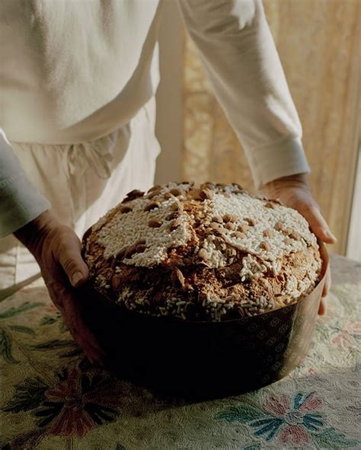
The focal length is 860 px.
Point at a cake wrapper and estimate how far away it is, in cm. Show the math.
Pixel: (202, 345)
Edges: (102, 347), (310, 343)
Size in the image = sqrt((310 - 102)^2 + (347 - 343)^2) = 208 px
Physical size: about 23.1 cm
Depth = focal length * physical size / size in the image = 860 * 23.1 / 208 = 95.5 cm
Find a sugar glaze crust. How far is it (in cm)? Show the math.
Pixel: (202, 253)
Edges: (86, 248), (319, 257)
Size in the image = sqrt((319 - 86)^2 + (257 - 248)^2) = 233 px
Physical size: about 27.0 cm
Depth = focal length * physical size / size in the image = 860 * 27.0 / 233 = 99.7 cm
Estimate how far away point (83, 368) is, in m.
1.040
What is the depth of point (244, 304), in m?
0.948
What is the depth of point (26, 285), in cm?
124.9
